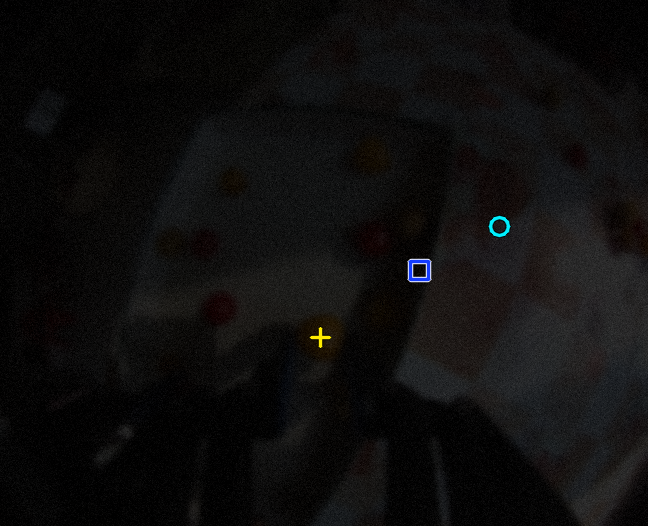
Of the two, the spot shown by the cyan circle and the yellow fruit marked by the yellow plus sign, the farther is the spot shown by the cyan circle.
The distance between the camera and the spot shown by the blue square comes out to 14.3 centimeters.
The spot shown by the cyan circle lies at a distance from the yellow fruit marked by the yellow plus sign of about 13.9 centimeters.
